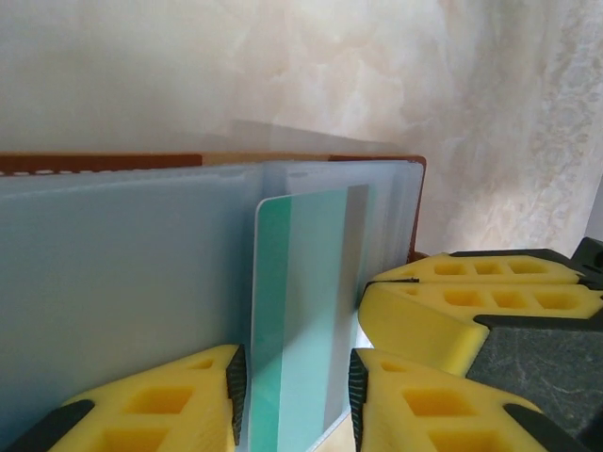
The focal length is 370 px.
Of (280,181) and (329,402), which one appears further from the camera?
(329,402)

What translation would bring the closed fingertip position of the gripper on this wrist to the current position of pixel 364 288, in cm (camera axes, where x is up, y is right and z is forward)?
(1.5, 2.2, 2.7)

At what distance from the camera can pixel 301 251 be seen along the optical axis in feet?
0.29

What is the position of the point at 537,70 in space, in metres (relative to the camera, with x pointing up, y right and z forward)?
(0.097, 0.148, 0.224)

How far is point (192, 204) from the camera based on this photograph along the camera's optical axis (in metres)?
0.07

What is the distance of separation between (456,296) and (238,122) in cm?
8.0

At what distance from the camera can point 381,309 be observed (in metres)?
0.12

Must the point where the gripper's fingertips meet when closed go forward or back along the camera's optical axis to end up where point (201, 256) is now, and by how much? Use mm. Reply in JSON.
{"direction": "back", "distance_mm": 18}

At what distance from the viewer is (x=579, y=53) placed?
11.05 inches

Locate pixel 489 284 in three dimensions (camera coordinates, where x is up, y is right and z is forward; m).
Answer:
(-0.017, 0.059, 0.111)

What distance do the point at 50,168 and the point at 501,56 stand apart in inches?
8.03

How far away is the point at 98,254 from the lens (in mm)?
61

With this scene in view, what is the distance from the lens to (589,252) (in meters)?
0.14

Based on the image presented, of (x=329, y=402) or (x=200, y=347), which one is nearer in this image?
(x=200, y=347)

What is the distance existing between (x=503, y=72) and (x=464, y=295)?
0.14 meters

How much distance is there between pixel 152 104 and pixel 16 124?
0.02 m

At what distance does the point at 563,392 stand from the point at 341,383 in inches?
2.36

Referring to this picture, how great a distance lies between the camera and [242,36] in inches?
3.31

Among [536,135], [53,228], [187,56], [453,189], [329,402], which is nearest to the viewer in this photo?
[53,228]

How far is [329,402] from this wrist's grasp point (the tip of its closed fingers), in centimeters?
3.1

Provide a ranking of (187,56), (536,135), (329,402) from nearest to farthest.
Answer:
1. (187,56)
2. (329,402)
3. (536,135)

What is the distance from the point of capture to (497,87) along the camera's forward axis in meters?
0.19

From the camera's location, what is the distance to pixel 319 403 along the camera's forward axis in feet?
0.36

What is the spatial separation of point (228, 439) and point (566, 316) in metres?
0.09

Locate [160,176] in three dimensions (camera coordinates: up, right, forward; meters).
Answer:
(0.009, -0.024, 0.066)

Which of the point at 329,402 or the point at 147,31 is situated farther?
the point at 329,402

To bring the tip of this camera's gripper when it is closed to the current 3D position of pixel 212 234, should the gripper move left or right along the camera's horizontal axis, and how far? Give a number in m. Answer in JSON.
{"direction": "left", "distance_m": 0.018}
